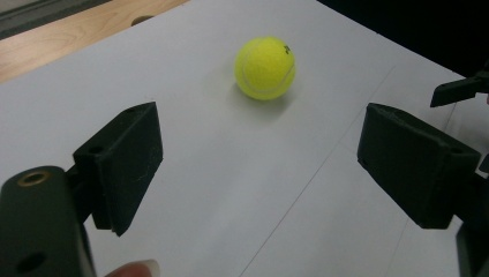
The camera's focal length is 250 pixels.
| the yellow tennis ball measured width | 61mm |
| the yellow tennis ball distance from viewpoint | 242mm |
